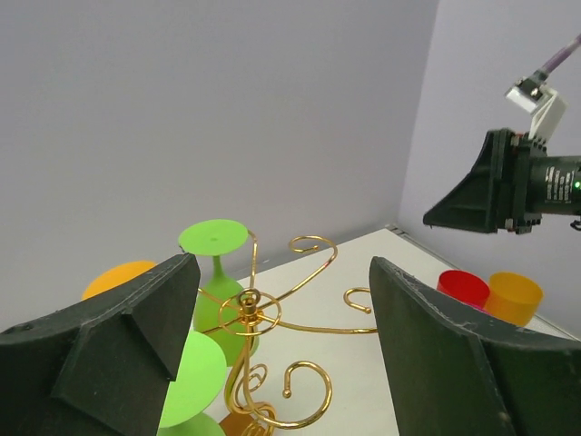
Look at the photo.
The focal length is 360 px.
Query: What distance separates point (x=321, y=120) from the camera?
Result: 82.3 centimetres.
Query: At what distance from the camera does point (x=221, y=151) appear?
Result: 72.6 centimetres.
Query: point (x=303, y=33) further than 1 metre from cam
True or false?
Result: False.
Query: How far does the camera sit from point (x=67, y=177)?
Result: 59.8 centimetres.
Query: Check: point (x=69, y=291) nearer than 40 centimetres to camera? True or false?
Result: False.
